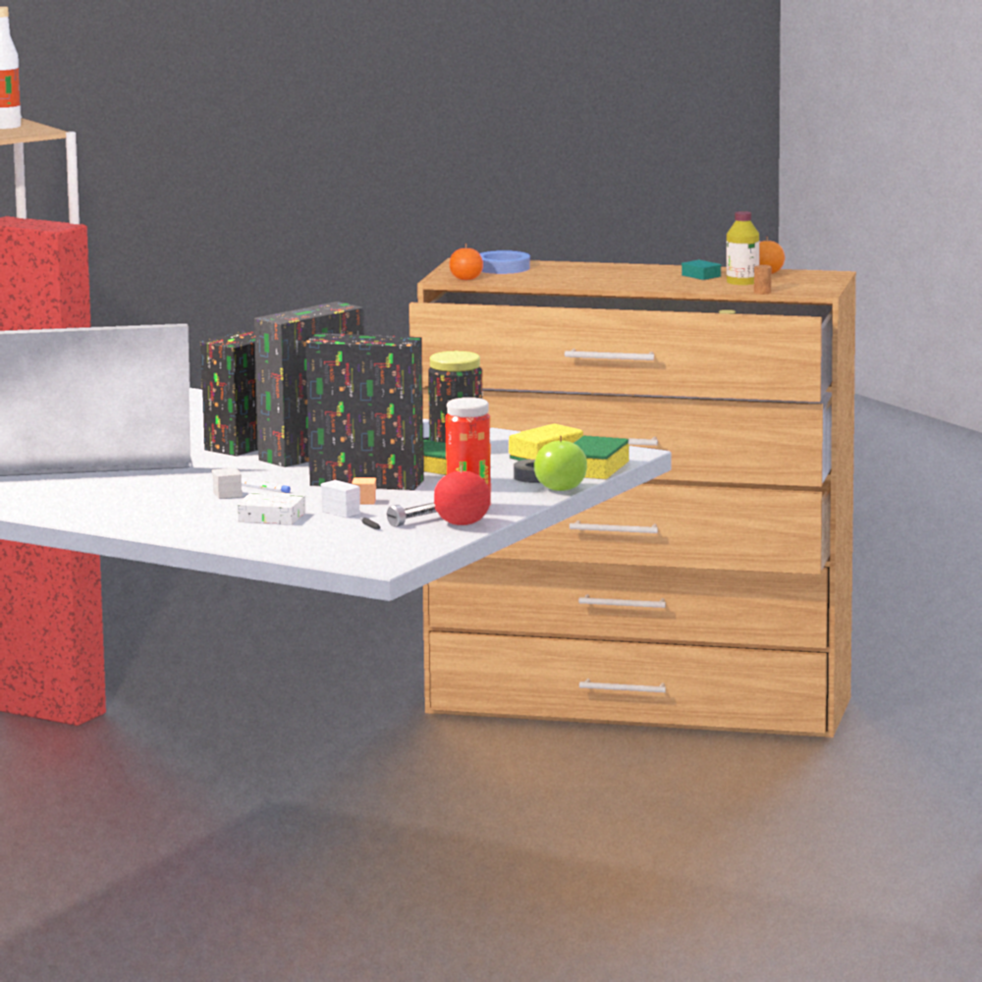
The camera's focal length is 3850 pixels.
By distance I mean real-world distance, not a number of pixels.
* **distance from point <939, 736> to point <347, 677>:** 1.2 m
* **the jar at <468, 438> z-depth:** 5.4 m
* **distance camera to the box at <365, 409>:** 5.5 m
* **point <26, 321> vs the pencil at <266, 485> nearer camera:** The pencil at <266, 485>
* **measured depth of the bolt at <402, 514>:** 5.3 m
